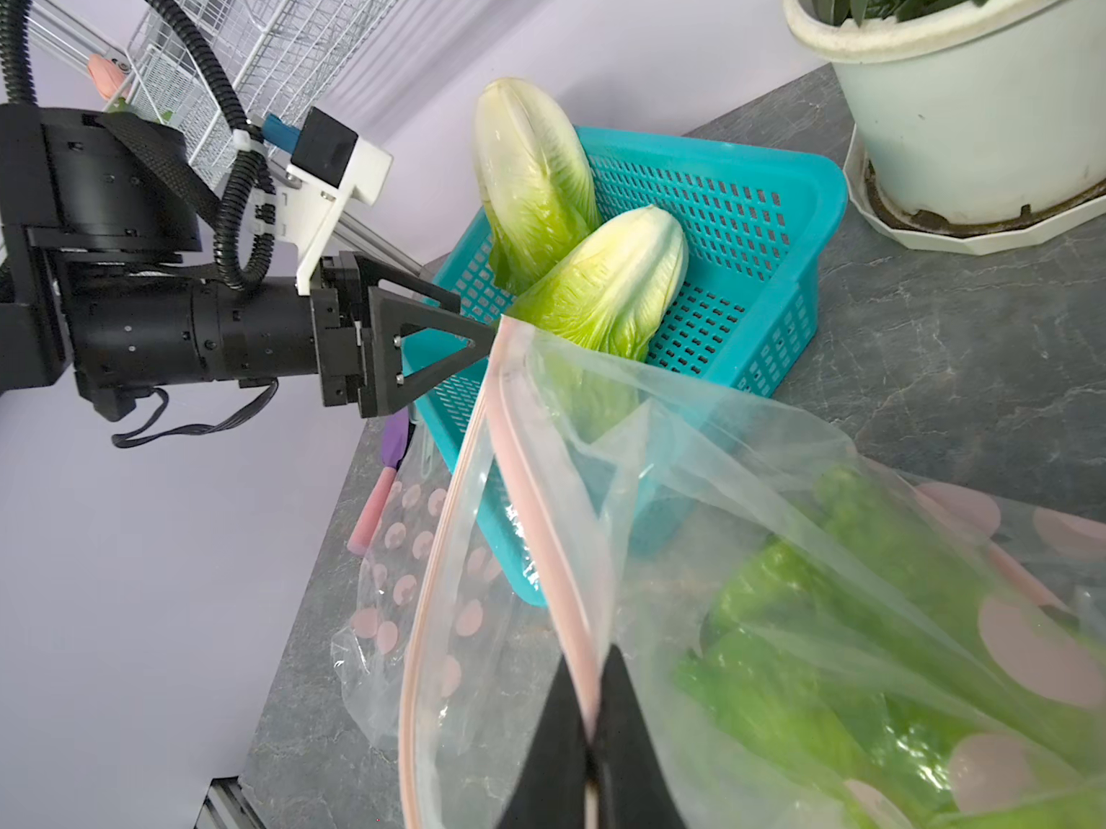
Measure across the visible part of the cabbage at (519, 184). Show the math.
Real span ≈ 9.6 cm
Edge pixels: (480, 191), (590, 174)
Span in the image = √((590 − 480)² + (191 − 174)²) = 111 px
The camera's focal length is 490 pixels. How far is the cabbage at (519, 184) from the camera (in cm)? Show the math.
Depth = focal length × real span ÷ span in the image = 490 × 9.6 ÷ 111 = 42.4 cm
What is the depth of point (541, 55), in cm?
48.4
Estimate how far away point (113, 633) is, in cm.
55.6
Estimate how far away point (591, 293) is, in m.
0.350
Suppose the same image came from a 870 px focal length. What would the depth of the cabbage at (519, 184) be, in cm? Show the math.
Depth = focal length × real span ÷ span in the image = 870 × 9.6 ÷ 111 = 75.2 cm
